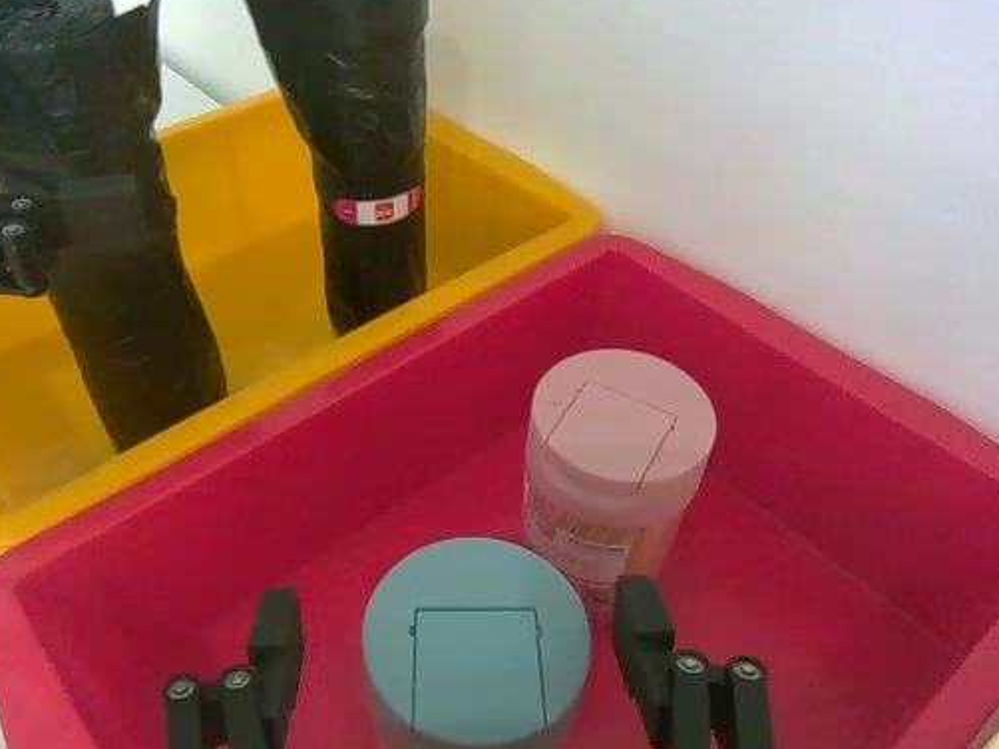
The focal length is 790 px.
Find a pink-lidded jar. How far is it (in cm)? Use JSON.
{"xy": [619, 445], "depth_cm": 20.1}
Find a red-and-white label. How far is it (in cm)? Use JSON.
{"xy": [375, 208], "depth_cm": 28.4}
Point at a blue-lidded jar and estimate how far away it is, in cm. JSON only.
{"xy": [476, 656], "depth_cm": 16.2}
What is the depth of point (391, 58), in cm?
24.4
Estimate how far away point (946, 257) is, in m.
0.212
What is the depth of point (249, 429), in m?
0.226
